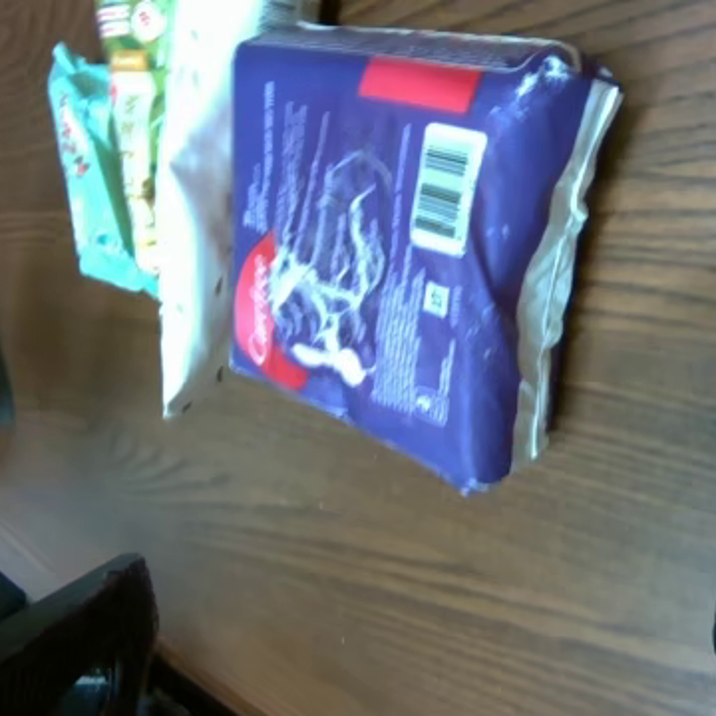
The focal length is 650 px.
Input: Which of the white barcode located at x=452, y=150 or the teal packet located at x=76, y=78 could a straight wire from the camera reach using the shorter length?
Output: the white barcode
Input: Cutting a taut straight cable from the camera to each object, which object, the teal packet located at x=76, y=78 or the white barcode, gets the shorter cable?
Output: the white barcode
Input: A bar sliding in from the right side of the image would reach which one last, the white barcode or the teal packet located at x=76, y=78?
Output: the teal packet
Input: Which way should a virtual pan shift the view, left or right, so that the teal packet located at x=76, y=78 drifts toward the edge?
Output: right
